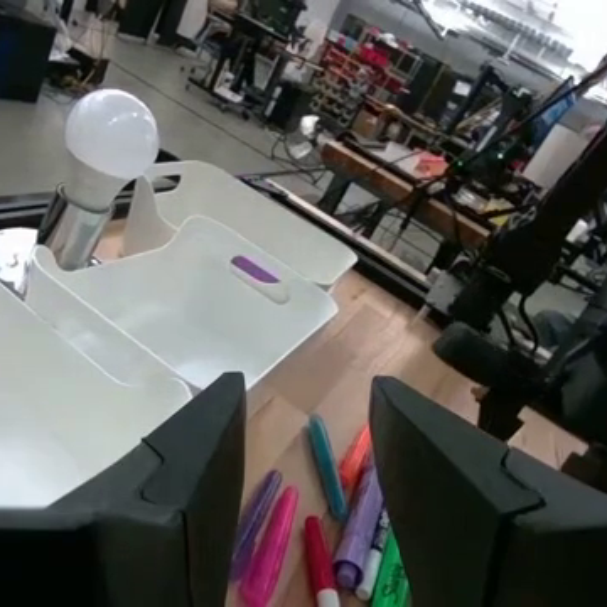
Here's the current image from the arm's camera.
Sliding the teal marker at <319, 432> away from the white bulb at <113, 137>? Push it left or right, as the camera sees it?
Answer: Right
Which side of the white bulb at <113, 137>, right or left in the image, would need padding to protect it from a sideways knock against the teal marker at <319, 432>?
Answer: Right
